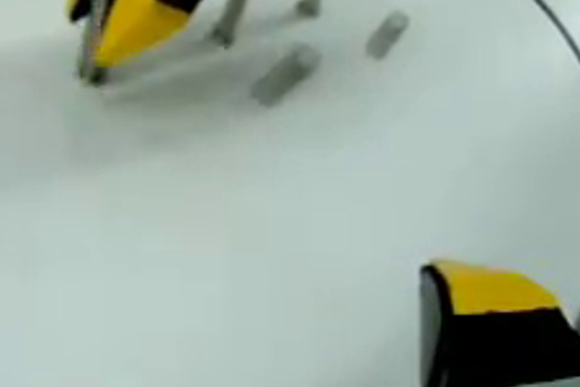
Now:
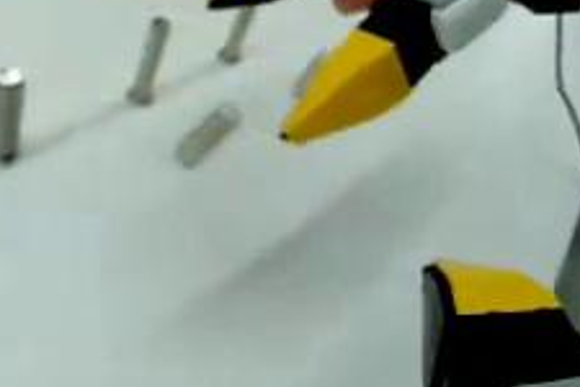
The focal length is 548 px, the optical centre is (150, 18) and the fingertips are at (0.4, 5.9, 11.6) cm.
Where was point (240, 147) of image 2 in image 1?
[316, 92]
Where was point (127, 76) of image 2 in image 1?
[213, 16]
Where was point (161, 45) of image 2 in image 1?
out of view
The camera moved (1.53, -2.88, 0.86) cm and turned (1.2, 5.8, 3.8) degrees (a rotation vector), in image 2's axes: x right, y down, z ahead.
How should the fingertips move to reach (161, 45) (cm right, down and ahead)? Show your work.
Same point in image 1: out of view, so can't triangulate
Depth by eye ~ 30.2 cm
Right of the camera = (x - centre x) * depth / focal length = (161 - 150) * 30.2 / 548 = 0.6 cm
Down from the camera = (y - centre y) * depth / focal length = (45 - 18) * 30.2 / 548 = 1.5 cm
Offset = (right, down, depth) - fingertips = (0.6, 1.5, 30.2) - (0.4, 5.9, 11.6) = (0.2, -4.4, 18.6) cm
If I closed now, would that point be between the fingertips? no
